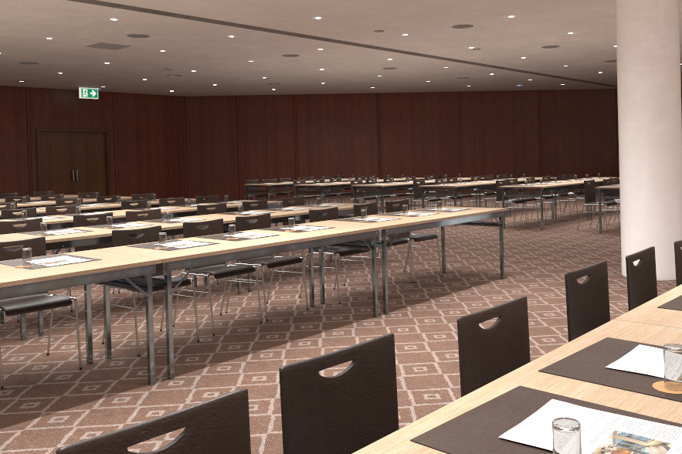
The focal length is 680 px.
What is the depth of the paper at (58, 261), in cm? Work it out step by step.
Edges: (33, 264), (87, 257)
Real size ≈ 36.5 cm
Size in the image = sqrt((87 - 33)^2 + (264 - 257)^2) = 54 px
Distance from the camera = focal length * real size / size in the image = 680 * 36.5 / 54 = 459.6 cm
